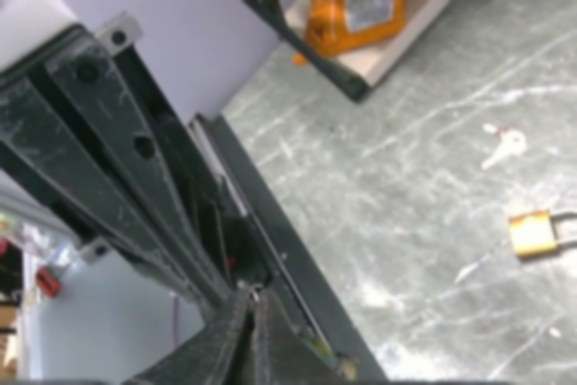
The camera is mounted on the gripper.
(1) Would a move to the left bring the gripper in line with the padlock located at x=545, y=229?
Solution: No
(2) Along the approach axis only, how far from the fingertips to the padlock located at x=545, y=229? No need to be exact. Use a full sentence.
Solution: Only counting the approach direction, the padlock located at x=545, y=229 is forward of the fingertip plane by 0.17 m.
